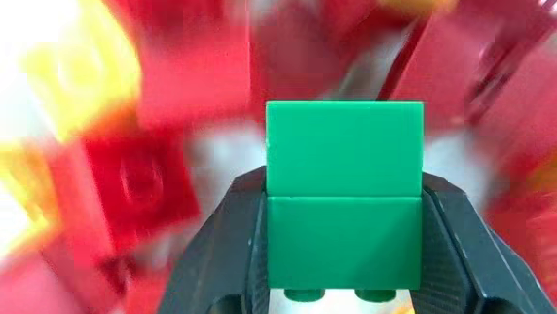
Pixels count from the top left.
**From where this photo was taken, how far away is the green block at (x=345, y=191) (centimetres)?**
7.8

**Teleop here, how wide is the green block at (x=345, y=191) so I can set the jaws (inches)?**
1.2

